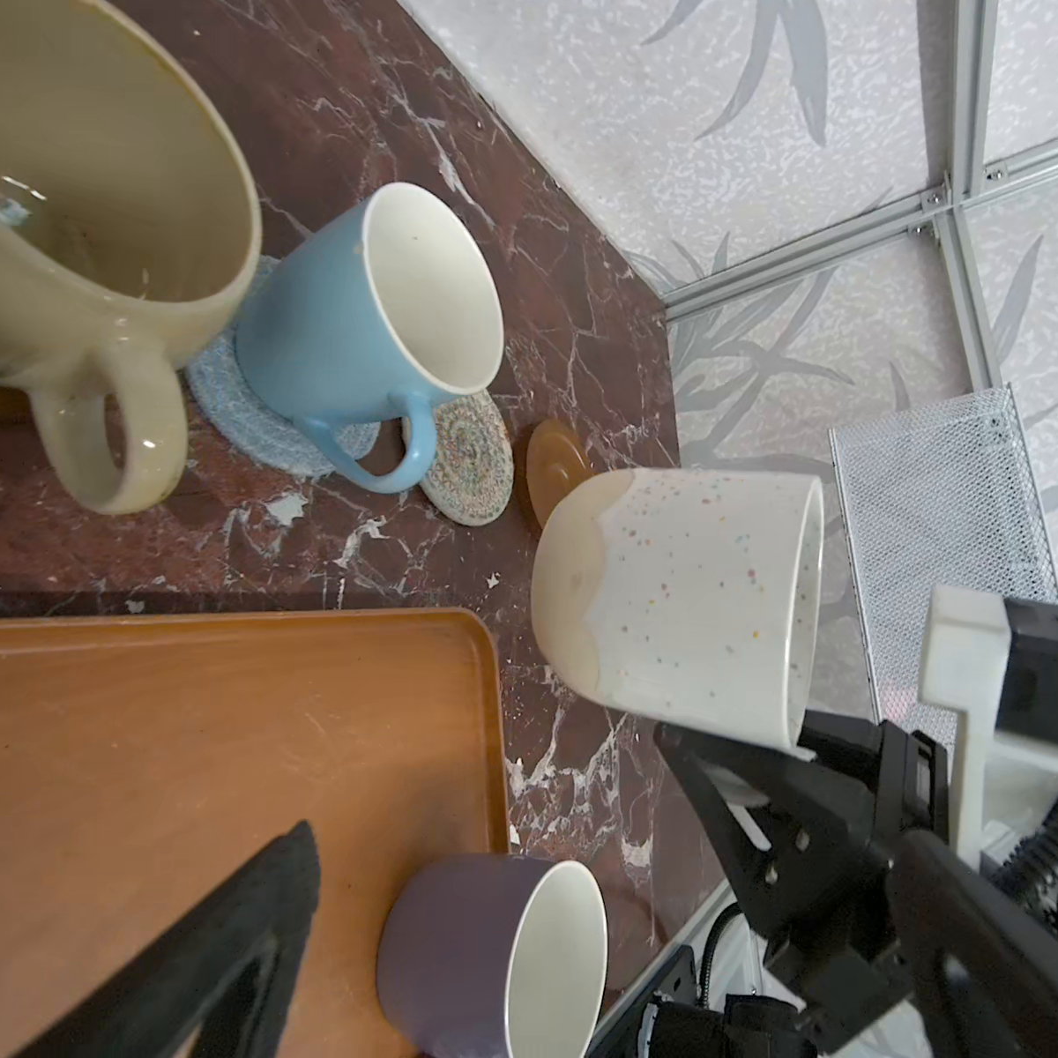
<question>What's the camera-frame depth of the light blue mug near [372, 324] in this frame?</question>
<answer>8.9 in.</answer>
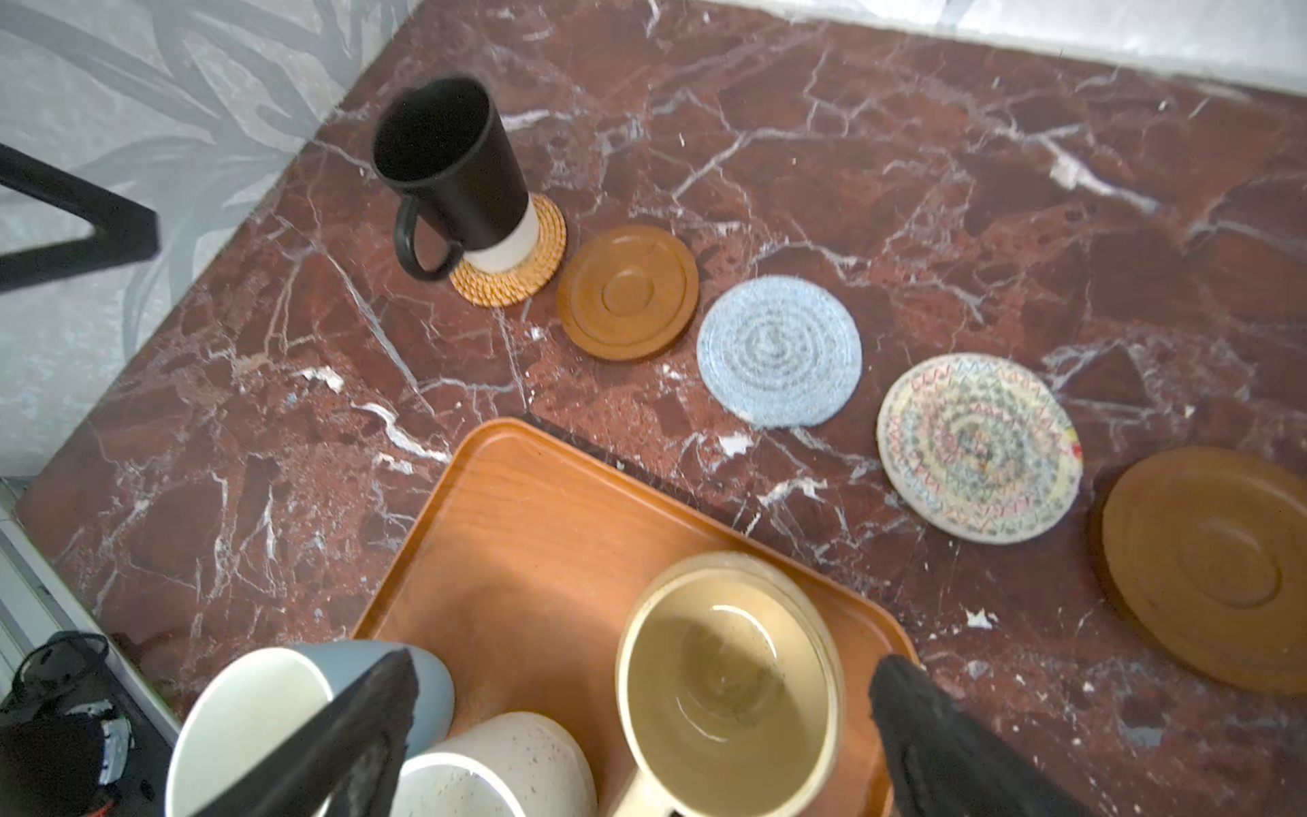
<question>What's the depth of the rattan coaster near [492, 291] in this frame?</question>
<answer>14.9 in.</answer>
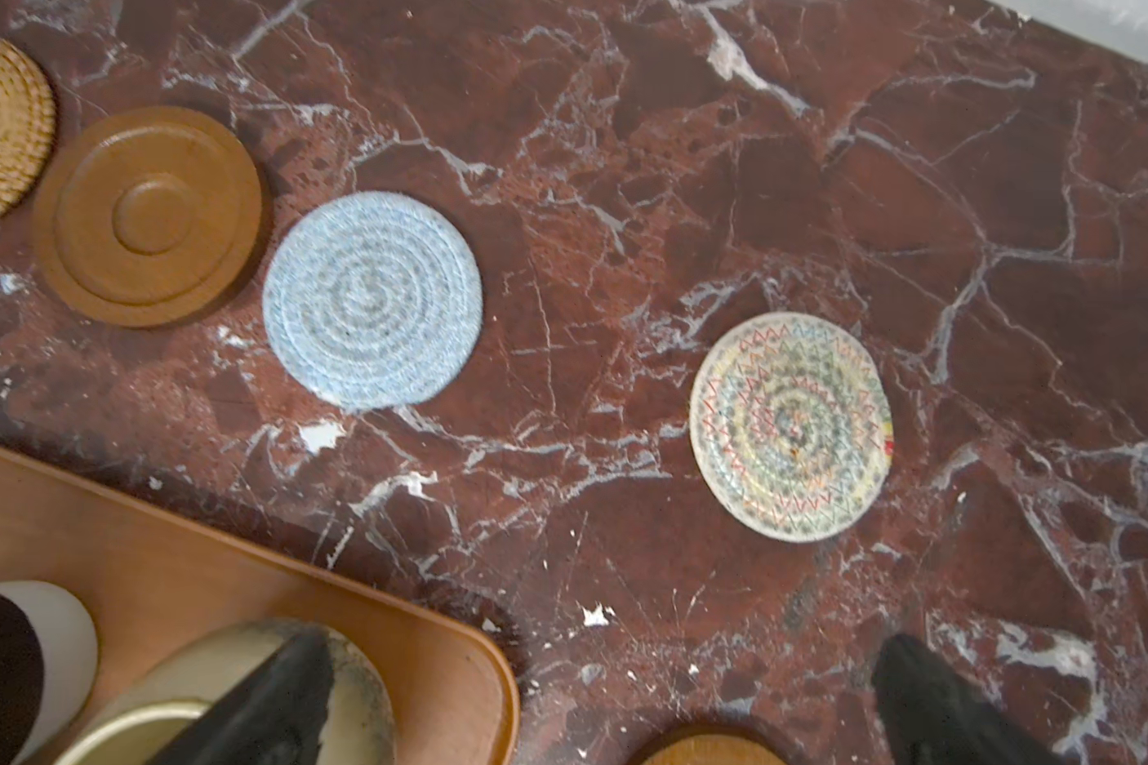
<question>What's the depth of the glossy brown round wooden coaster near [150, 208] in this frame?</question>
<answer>11.0 in.</answer>
